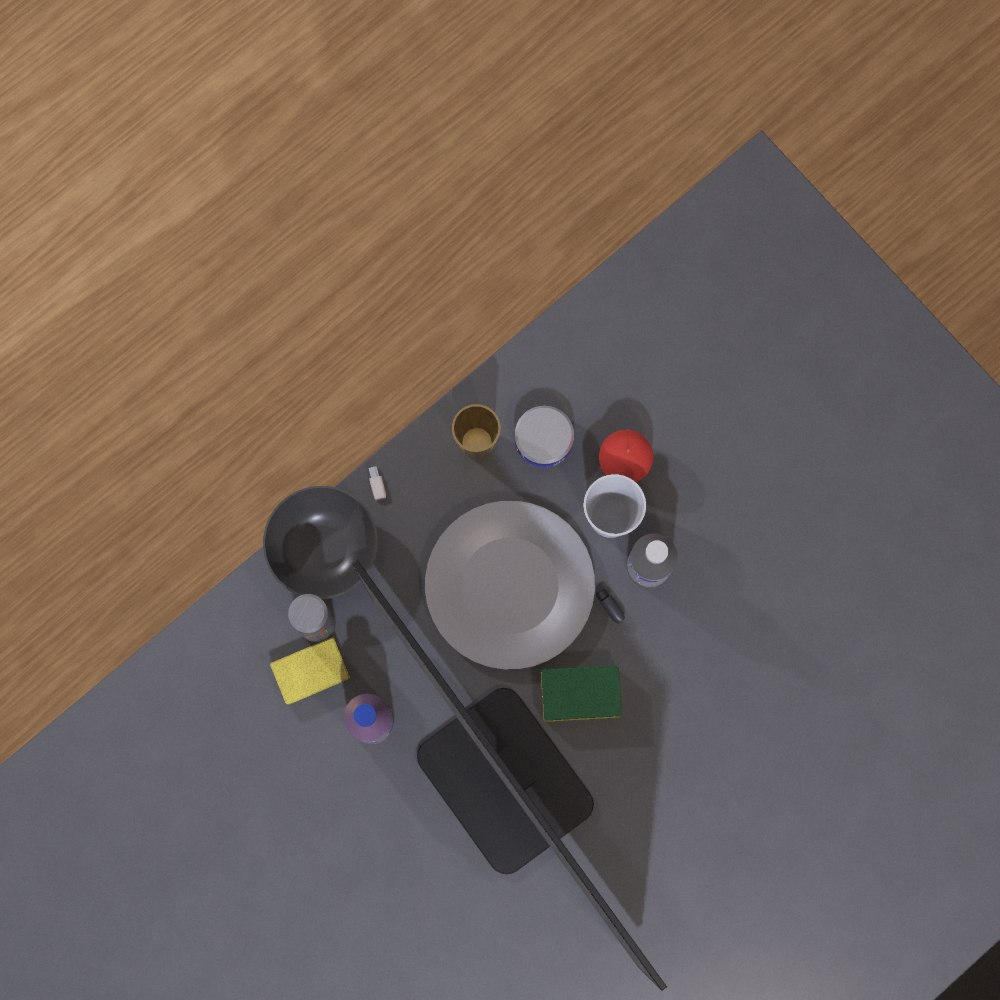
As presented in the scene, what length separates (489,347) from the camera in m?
3.644

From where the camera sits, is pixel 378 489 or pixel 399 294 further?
pixel 399 294

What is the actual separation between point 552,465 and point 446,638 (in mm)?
292

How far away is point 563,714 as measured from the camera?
8.461 feet

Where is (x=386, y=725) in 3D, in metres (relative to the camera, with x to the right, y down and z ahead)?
(-0.153, 0.304, 2.503)

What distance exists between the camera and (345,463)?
360.4cm

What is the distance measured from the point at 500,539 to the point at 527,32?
149.2cm

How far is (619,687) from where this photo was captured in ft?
8.482

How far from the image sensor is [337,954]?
2.558m

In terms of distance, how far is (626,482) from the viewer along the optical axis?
258.5cm

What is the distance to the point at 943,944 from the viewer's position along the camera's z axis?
256.1 centimetres

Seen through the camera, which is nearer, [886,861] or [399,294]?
[886,861]

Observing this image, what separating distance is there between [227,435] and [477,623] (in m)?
1.141

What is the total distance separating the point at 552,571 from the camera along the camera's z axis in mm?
2646

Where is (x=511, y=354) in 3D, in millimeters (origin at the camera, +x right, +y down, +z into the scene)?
(17, -212, 2705)

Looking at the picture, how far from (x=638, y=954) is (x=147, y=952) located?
785 mm

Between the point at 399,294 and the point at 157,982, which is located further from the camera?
the point at 399,294

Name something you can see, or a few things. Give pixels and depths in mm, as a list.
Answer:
- can [544,436]: 2648 mm
- plug [610,606]: 2622 mm
